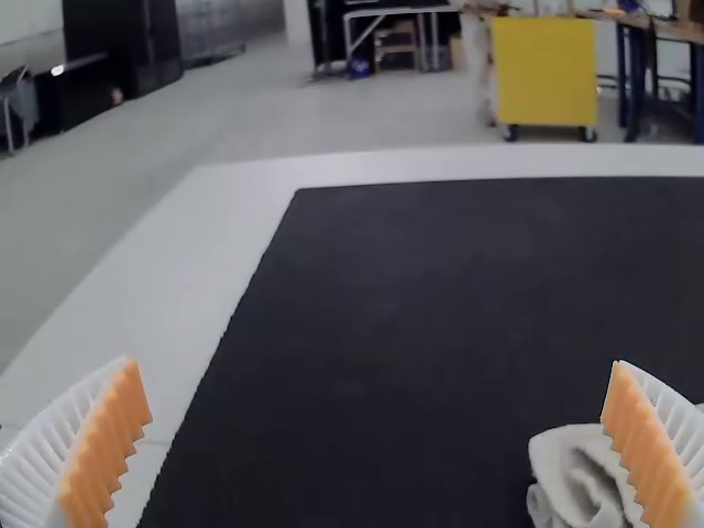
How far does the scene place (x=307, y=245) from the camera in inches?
28.01

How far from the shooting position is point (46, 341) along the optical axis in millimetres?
560

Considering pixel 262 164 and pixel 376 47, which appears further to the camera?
pixel 376 47

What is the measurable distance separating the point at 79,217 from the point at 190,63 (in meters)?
4.485

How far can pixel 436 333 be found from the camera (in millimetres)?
517

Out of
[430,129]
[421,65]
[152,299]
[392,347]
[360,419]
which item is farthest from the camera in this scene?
[421,65]

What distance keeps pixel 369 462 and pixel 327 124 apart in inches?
185.87

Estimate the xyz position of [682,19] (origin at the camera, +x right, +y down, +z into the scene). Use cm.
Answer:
(188.4, -159.1, 298.9)

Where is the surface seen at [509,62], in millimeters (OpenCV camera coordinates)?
(899, -1469, 3884)

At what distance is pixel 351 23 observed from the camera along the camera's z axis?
6793 millimetres

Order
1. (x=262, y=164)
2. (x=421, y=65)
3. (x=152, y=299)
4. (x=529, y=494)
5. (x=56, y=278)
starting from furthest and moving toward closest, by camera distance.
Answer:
(x=421, y=65) > (x=56, y=278) > (x=262, y=164) > (x=152, y=299) > (x=529, y=494)

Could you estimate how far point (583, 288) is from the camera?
562 mm

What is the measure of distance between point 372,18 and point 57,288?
17.618 ft

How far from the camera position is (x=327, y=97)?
19.521 ft

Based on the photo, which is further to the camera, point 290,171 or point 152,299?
point 290,171

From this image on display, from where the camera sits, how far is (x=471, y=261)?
0.637m

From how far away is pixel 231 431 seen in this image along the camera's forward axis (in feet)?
1.384

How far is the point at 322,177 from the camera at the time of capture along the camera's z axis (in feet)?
3.126

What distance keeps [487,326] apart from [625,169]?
51.7 centimetres

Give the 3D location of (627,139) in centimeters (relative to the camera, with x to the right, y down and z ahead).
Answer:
(184.0, -100.8, 406.7)

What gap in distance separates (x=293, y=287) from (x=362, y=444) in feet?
0.832

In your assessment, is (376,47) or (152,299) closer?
(152,299)

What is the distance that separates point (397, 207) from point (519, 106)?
354.5 centimetres
